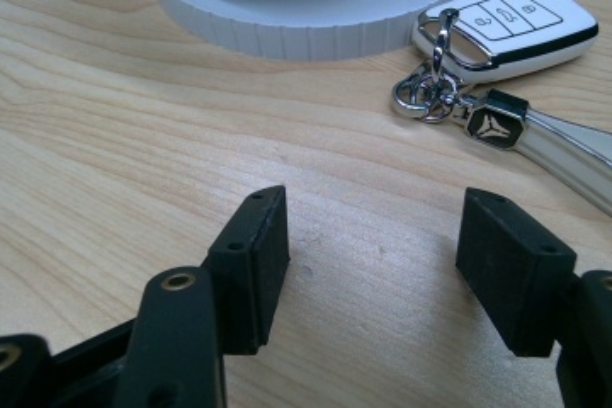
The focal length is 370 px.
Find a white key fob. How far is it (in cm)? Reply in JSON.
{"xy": [514, 36], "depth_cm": 13.3}
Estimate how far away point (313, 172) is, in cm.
12.3
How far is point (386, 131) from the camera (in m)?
0.13
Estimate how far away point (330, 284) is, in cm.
10.4
